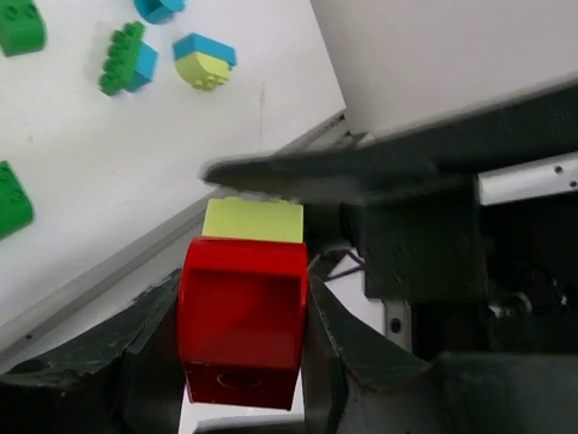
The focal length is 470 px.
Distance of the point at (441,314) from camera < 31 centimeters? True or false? true
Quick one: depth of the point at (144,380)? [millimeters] roughly 87 millimeters
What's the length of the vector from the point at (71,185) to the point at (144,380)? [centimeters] roughly 31.7 centimeters
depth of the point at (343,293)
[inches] roughly 27.1 inches
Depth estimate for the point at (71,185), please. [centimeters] roughly 36.3 centimeters
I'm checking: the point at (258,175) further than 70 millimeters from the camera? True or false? true
